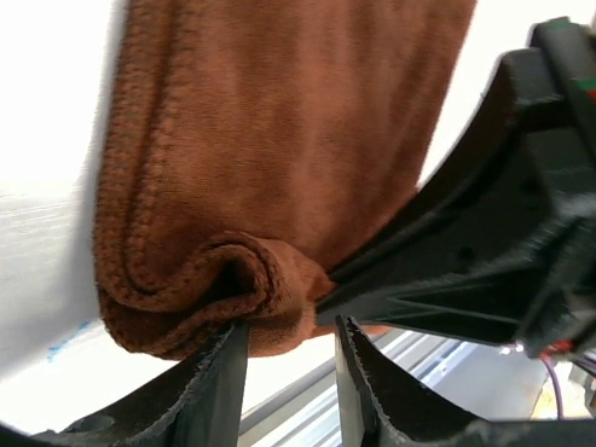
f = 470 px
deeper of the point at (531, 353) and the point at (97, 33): point at (531, 353)
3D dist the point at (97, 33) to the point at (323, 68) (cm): 7.2
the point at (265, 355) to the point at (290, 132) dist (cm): 7.9
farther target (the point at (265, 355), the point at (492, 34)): point at (492, 34)
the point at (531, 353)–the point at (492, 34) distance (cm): 18.4
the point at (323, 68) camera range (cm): 16.4
